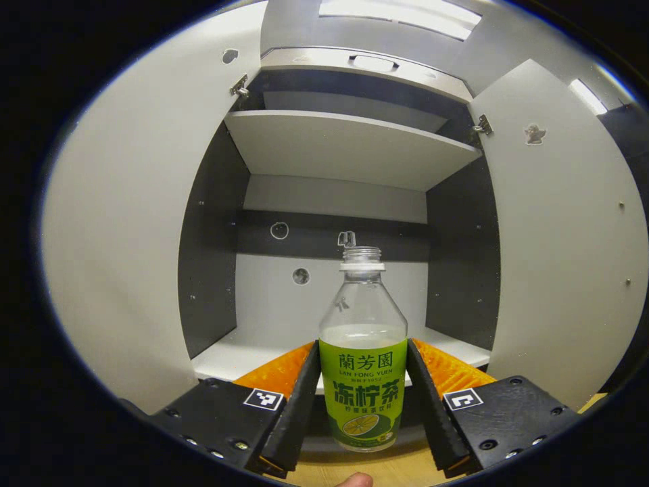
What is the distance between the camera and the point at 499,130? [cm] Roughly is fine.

Approximately 22 cm.

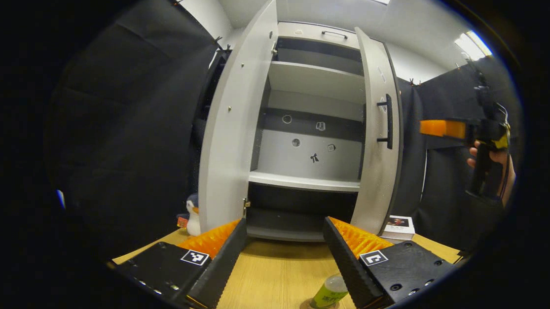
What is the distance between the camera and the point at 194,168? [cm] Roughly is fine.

Approximately 89 cm.

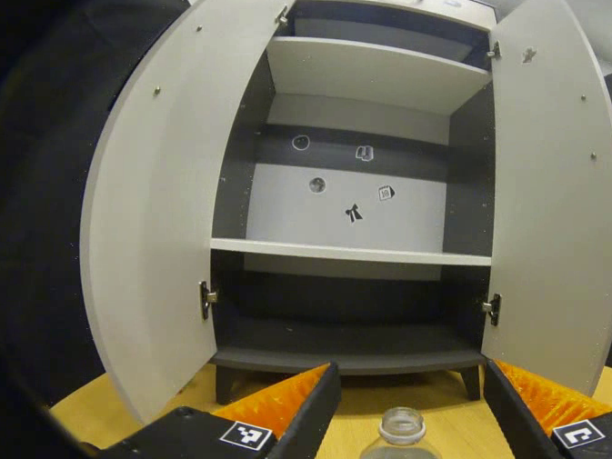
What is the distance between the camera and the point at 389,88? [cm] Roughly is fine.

Approximately 58 cm.

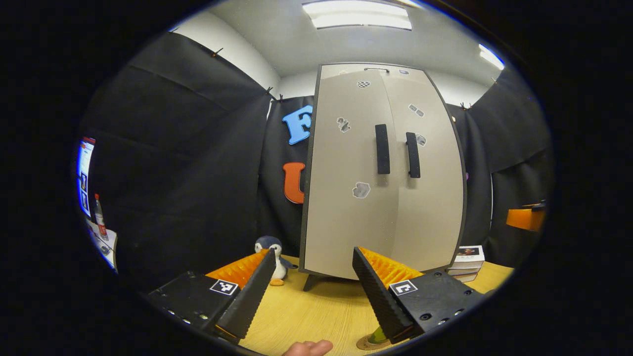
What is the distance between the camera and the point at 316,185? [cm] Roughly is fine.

Approximately 43 cm.

